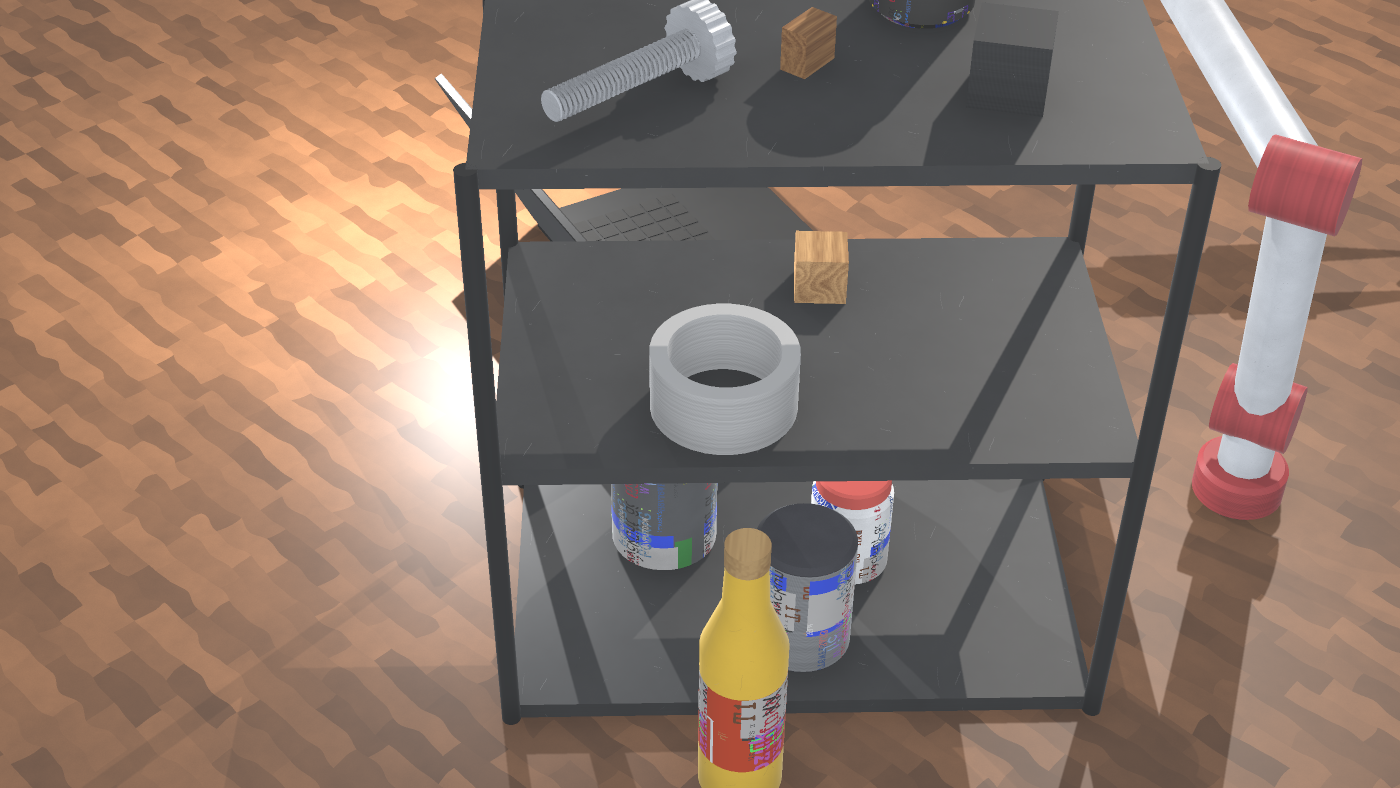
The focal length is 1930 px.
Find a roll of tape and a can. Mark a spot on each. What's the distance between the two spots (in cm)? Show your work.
Roll of tape: at (724, 408), depth ≈ 123.5 cm
Can: at (812, 581), depth ≈ 135.8 cm
Offset in the image plane ≈ 13.8 cm
Depth offset = 135.8 - 123.5 = 12.3 cm
Total distance = √(offset in the image plane² + depth offset²) = √(13.8² + 12.3²) = 18.5 cm
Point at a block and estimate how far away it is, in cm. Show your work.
Pixel: (821, 267)
Edge pixels: (821, 231), (821, 302)
Size in the image = 302 - 231 = 71 px
Physical size ≈ 5.1 cm
Distance = focal length × physical size / size in the image = 1930 × 5.1 / 71 = 138.6 cm
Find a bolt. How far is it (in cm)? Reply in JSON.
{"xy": [683, 48], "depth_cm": 114.3}
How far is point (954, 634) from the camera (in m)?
1.46
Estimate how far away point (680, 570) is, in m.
1.50
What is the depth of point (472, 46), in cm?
213.2
